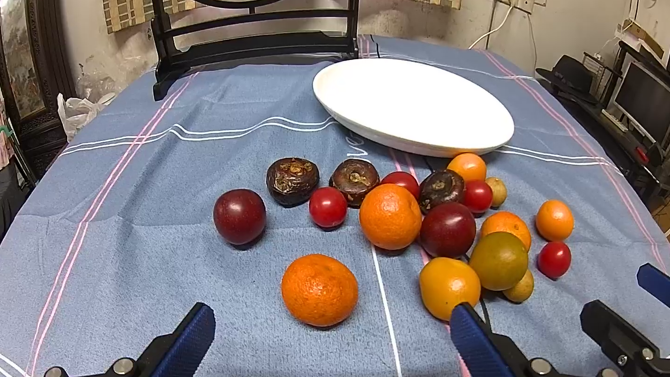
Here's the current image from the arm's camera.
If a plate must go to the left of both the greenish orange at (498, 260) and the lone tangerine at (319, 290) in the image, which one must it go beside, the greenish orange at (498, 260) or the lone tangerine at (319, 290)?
The lone tangerine.
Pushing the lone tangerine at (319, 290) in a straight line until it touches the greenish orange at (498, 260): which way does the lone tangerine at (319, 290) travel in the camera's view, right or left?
Right.
